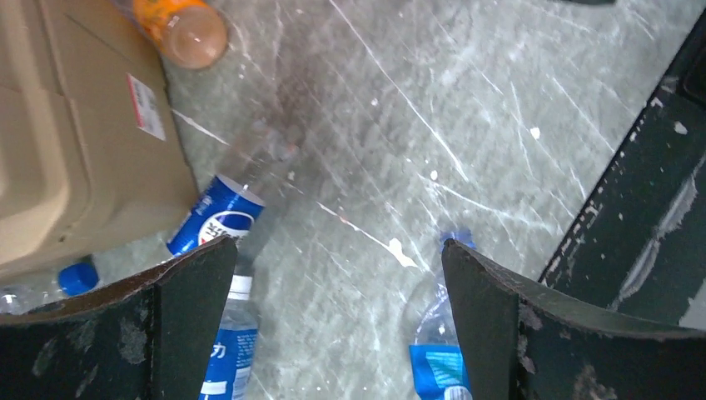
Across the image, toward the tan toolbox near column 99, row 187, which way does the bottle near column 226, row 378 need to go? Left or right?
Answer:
Left.
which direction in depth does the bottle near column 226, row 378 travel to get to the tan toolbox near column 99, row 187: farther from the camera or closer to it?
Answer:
Closer.
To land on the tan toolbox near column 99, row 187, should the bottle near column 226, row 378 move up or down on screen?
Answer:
Up.
